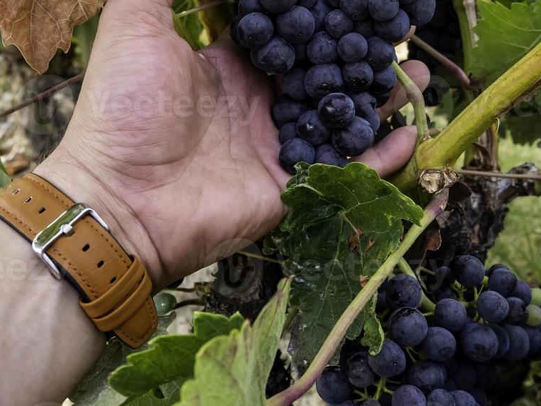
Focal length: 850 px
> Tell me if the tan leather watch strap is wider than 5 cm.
nope
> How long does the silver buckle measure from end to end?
~2.4 cm
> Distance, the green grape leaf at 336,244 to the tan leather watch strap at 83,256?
~8.6 cm
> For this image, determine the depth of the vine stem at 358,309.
~25.6 cm
